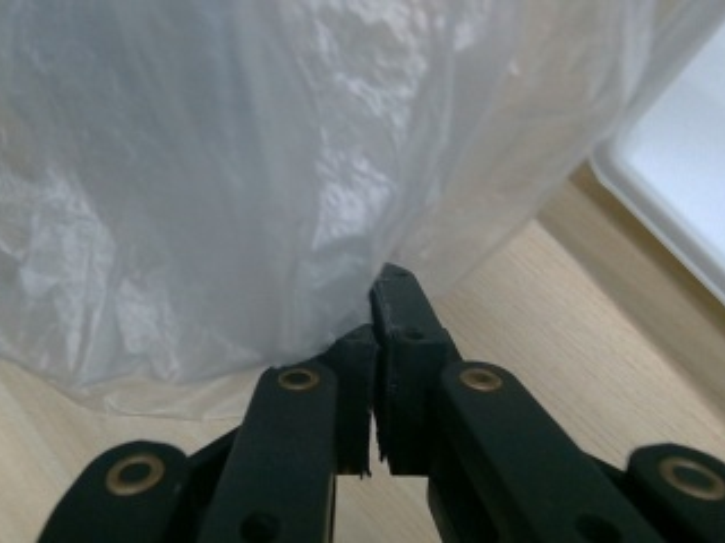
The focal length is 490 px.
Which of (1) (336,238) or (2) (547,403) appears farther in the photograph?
(2) (547,403)

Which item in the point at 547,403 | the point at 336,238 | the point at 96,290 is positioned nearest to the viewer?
the point at 336,238

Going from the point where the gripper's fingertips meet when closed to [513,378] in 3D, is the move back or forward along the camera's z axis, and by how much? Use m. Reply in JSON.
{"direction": "back", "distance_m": 0.038}

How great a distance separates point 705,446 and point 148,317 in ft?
0.490

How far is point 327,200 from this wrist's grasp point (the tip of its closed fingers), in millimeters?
31

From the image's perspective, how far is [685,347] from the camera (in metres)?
0.146

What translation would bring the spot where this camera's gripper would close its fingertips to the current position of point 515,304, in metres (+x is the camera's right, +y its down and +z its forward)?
(0.046, 0.003, 0.036)

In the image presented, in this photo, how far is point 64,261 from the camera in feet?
0.406

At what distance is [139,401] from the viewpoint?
12.2cm

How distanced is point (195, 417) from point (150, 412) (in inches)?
0.48

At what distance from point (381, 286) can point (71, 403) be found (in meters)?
0.105

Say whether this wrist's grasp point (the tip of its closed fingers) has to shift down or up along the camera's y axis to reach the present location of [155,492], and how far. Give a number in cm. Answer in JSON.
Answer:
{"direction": "down", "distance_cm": 1.8}

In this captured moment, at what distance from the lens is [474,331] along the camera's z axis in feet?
0.481

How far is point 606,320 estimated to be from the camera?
148 millimetres

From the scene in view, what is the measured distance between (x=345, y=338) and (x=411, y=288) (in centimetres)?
1.7

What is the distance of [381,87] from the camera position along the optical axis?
93mm

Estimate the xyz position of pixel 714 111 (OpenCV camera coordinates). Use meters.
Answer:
(0.109, -0.050, 0.162)

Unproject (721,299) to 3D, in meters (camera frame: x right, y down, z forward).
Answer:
(0.102, 0.008, 0.149)

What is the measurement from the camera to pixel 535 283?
150mm

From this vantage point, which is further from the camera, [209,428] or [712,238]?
[712,238]

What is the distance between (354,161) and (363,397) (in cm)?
4.2

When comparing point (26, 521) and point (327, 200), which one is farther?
point (26, 521)

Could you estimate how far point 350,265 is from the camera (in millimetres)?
89

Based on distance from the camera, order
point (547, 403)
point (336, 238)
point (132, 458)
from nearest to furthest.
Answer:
point (132, 458) < point (336, 238) < point (547, 403)

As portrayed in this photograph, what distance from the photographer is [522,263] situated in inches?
5.95

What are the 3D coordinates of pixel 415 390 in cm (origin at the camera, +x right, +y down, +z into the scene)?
(0.8, 1.9, 7.8)

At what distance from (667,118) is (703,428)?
0.305 feet
